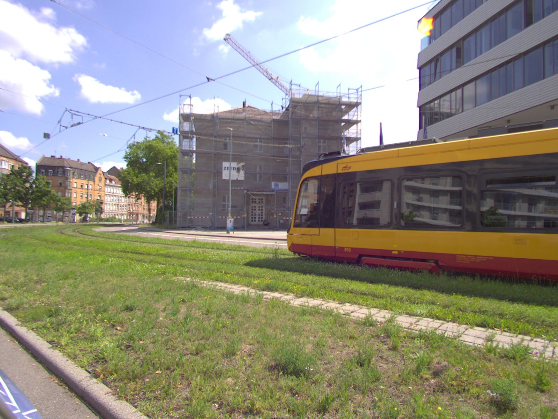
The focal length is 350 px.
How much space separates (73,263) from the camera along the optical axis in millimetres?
10417

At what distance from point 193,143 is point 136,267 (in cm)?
3061

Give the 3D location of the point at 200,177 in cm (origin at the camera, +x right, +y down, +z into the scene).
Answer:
(-895, -352, 3970)

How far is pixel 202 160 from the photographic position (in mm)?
39787

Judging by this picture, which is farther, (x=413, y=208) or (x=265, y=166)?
(x=265, y=166)

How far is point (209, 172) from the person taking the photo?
126 feet

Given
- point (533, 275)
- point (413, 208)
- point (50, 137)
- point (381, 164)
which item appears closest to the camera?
point (533, 275)

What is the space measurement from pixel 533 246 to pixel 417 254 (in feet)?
7.63

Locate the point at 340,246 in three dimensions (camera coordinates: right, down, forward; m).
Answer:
(1.78, 1.04, 10.10)

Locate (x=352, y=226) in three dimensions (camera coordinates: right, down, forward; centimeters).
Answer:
(206, 47, 979)

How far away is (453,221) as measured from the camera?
814 centimetres

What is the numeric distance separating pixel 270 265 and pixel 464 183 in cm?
606

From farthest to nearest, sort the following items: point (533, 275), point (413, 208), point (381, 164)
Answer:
point (381, 164) > point (413, 208) > point (533, 275)

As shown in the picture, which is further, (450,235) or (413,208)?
(413,208)

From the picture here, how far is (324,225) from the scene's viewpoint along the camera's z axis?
10924mm

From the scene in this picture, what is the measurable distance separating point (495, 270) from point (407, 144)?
12.0ft

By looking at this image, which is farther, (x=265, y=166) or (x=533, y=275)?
(x=265, y=166)

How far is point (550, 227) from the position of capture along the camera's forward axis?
6946 millimetres

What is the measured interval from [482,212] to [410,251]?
184cm

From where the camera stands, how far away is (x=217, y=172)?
3851 centimetres

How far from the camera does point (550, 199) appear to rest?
900 centimetres

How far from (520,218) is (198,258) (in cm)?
916

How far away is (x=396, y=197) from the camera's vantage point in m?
11.4
